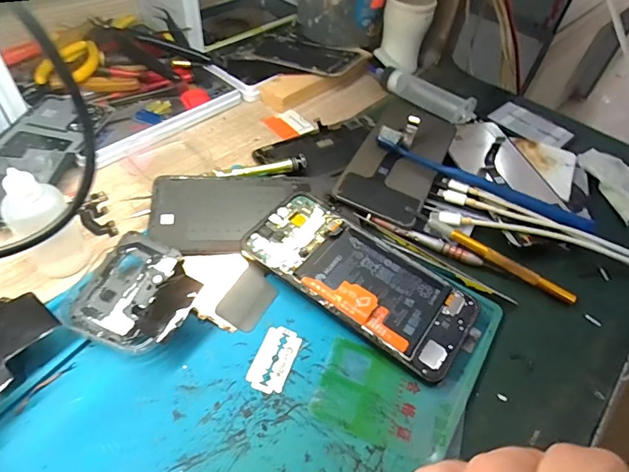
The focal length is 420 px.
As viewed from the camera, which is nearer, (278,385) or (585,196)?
(278,385)

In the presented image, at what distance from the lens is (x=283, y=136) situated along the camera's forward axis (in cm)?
41.5

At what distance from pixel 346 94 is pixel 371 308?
12.01 inches

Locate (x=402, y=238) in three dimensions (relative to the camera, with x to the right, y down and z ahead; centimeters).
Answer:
(6.9, 0.2, 32.8)

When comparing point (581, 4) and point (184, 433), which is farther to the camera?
point (581, 4)

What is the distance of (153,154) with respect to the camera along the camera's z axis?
1.235 ft

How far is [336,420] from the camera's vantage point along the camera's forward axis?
23.9 cm

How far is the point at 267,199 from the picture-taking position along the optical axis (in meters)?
0.34

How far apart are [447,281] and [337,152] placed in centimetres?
15.7

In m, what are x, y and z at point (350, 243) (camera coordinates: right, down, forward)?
(0.026, 0.005, 0.307)

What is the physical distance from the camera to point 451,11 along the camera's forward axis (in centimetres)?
47.4

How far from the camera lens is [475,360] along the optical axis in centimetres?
27.0

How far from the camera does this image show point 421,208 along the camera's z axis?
0.34 metres

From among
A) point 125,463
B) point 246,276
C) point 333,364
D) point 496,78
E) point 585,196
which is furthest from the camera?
point 496,78

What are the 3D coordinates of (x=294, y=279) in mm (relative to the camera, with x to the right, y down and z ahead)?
(-14, 30, 285)

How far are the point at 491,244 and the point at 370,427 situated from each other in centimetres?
17.4

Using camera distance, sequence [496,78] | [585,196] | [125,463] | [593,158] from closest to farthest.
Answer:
[125,463]
[585,196]
[593,158]
[496,78]

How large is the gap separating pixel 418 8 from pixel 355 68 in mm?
90

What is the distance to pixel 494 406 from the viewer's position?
25.5cm

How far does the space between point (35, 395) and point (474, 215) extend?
33.2 centimetres

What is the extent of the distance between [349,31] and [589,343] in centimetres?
41.1

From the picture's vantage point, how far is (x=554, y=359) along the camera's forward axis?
0.900 feet

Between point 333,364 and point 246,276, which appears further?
point 246,276
